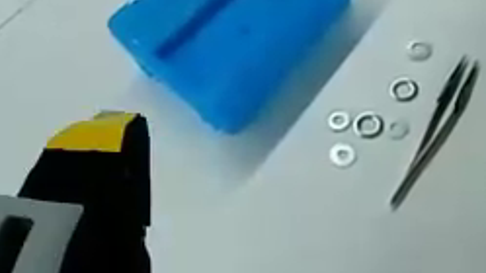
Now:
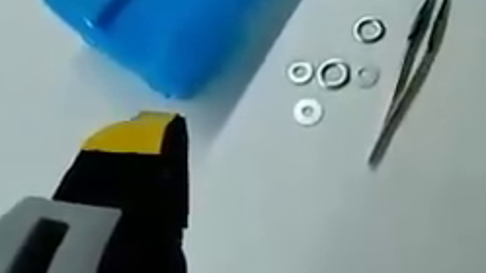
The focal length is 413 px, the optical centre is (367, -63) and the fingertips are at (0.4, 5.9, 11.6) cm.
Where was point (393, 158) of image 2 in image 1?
[414, 202]
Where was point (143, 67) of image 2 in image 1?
[197, 100]
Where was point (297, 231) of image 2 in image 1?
[321, 257]
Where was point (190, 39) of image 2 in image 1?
[242, 82]
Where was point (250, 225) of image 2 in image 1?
[279, 249]
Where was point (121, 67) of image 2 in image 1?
[177, 97]
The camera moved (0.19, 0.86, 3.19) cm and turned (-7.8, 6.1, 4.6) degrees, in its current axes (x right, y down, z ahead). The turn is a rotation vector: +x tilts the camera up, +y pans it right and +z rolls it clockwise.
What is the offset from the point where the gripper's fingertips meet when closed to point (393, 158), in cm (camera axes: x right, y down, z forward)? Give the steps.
In image 1: (414, 202)
Lens distortion: too large to triangulate
Depth by eye ≈ 18.8 cm
Right of the camera ≈ 1.4 cm
Down from the camera ≈ 11.2 cm
Offset = (right, down, depth) - fingertips = (1.4, 11.2, 18.8) - (0.4, 5.9, 11.6) = (1.0, 5.3, 7.2) cm
Between the fingers? no
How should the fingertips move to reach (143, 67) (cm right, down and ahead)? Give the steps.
In image 1: (197, 100)
Lens distortion: too large to triangulate
Depth by eye ≈ 17.3 cm
Right of the camera ≈ -10.9 cm
Down from the camera ≈ 6.3 cm
Offset = (right, down, depth) - fingertips = (-10.9, 6.3, 17.3) - (0.4, 5.9, 11.6) = (-11.3, 0.4, 5.7) cm
Between the fingers? no
